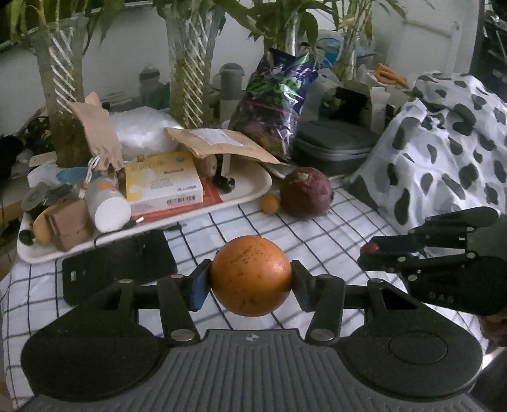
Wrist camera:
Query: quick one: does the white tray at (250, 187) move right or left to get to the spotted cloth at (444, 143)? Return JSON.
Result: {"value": "right"}
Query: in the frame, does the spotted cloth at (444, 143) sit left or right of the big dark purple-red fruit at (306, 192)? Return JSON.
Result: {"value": "right"}
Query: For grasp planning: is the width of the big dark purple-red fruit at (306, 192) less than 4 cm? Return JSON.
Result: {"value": false}
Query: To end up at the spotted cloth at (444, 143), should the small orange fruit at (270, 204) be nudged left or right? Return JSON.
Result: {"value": "right"}
